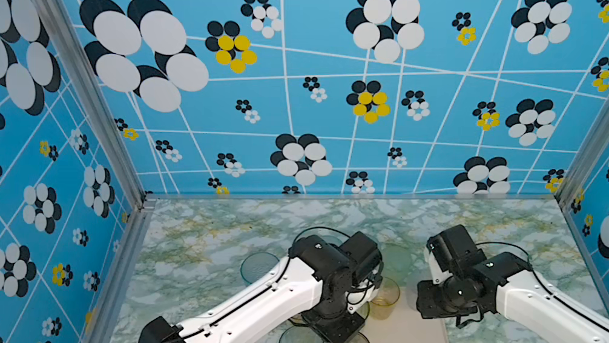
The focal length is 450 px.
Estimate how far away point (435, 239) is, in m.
0.720
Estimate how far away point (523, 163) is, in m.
1.184
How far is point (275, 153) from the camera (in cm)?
117.2
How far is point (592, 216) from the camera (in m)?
1.158
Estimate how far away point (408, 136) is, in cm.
113.0
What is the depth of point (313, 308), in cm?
67.7
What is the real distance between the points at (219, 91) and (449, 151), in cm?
59.0
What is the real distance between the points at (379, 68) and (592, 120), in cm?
54.6
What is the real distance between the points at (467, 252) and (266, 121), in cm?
62.7
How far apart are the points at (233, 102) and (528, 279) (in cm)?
76.8
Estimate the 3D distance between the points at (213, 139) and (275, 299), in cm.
71.7
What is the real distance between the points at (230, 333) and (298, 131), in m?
0.730
